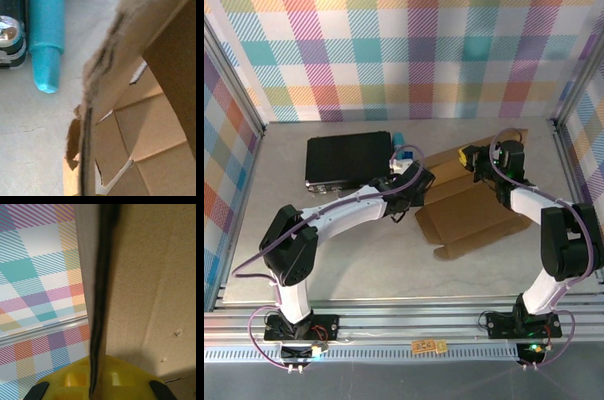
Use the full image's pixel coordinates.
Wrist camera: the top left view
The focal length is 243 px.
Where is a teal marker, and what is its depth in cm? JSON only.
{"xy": [46, 30], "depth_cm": 20.0}
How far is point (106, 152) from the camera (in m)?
0.206
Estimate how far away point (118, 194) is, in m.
0.205
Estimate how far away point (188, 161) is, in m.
0.215
